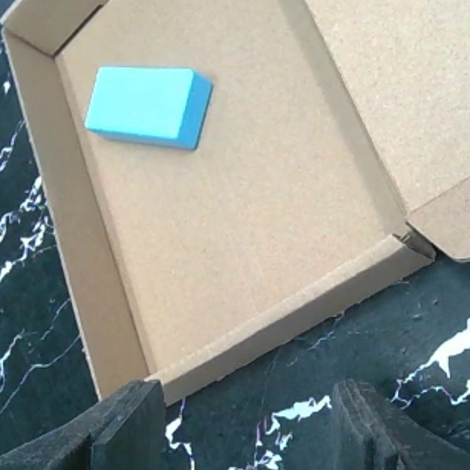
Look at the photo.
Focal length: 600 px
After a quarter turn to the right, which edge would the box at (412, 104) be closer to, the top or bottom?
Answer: bottom
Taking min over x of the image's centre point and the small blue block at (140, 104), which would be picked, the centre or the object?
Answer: the object
